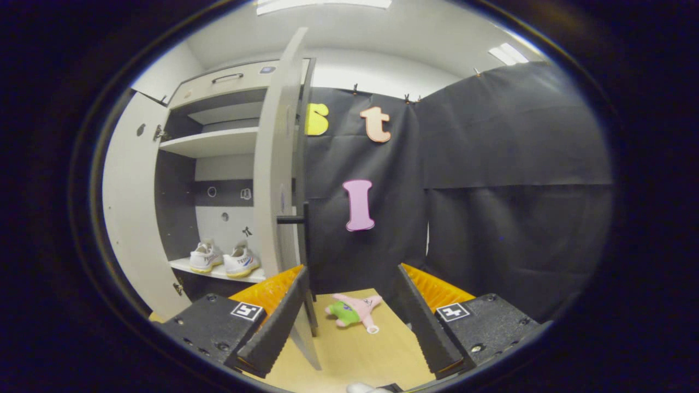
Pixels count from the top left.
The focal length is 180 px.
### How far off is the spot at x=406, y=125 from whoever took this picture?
roughly 103.9 centimetres

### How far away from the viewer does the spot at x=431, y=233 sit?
roughly 100.5 centimetres

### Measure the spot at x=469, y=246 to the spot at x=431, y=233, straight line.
roughly 30.0 centimetres

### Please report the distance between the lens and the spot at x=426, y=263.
roughly 104.5 centimetres

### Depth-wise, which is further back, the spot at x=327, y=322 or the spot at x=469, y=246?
the spot at x=469, y=246

